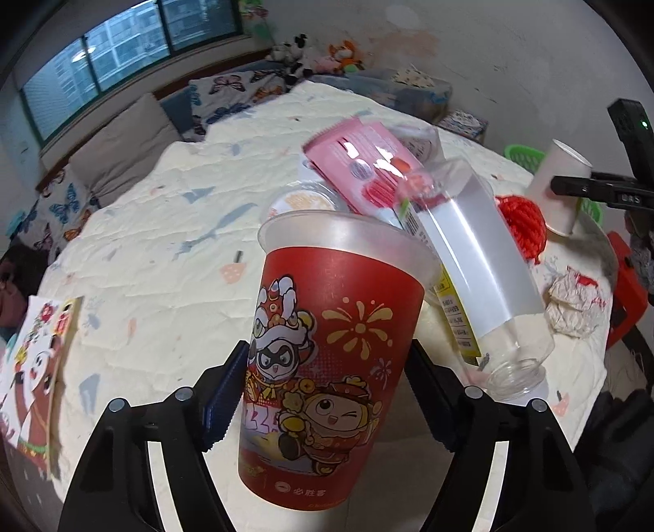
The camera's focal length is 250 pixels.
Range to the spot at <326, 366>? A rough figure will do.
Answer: about 77 mm
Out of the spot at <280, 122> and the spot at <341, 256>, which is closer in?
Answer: the spot at <341, 256>
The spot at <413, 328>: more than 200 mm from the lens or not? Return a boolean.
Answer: false
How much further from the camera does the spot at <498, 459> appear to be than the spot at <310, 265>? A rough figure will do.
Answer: about 22 mm
